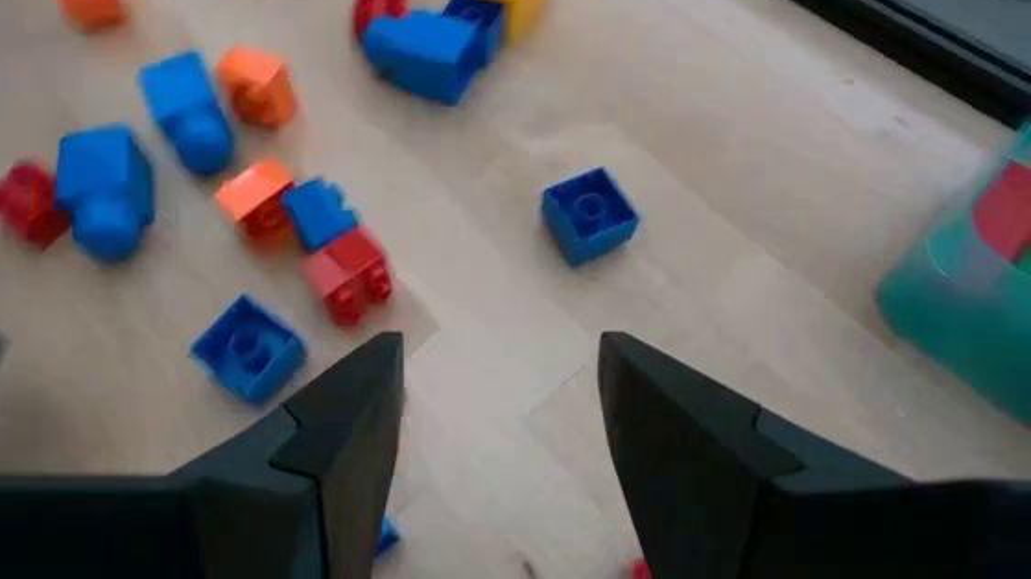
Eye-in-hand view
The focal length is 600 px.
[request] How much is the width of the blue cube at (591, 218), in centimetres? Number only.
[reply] 3.6
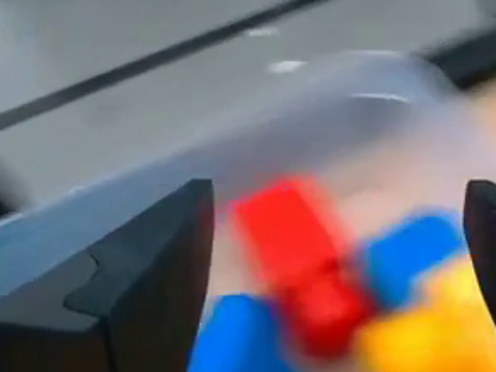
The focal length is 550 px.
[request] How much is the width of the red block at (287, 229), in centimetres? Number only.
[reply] 2.9
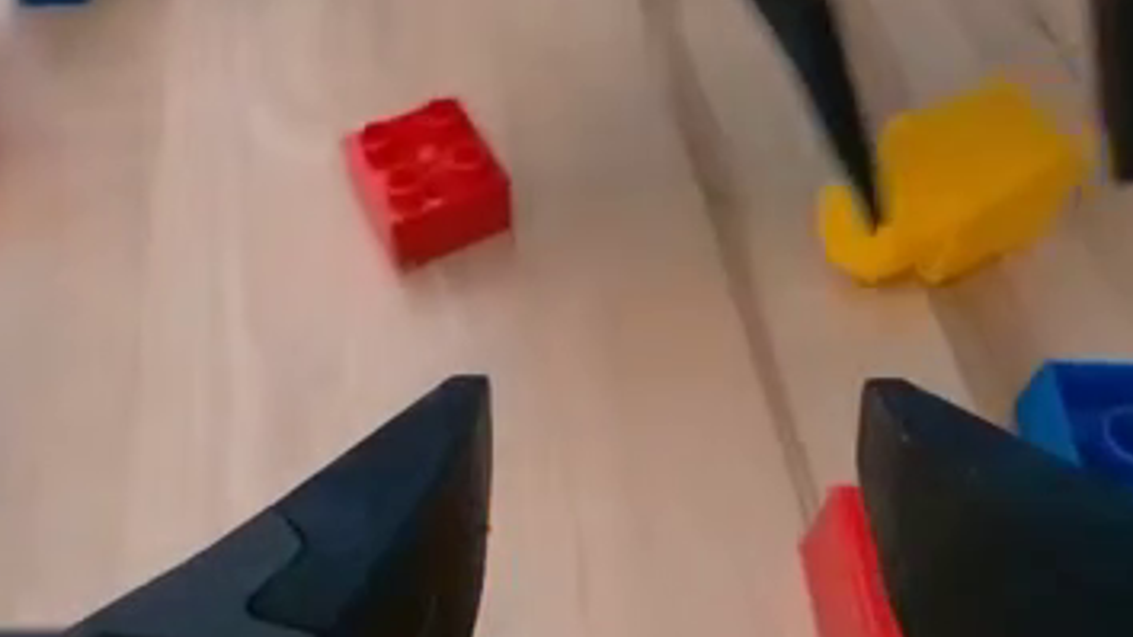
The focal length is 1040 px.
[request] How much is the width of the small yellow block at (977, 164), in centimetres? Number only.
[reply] 4.1
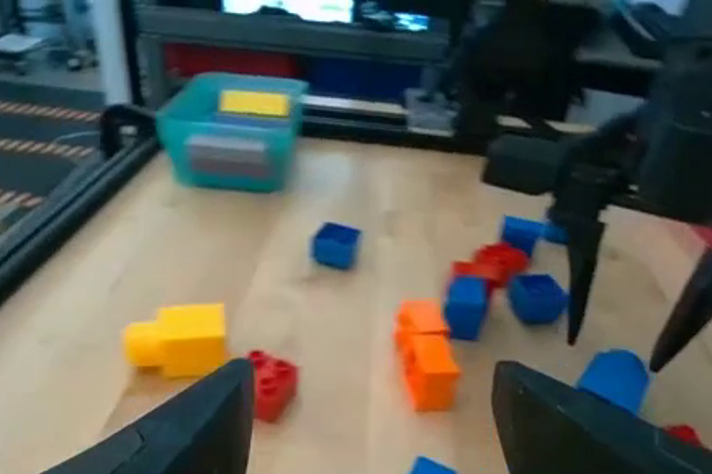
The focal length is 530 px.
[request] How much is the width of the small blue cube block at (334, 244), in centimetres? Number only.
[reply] 3.5
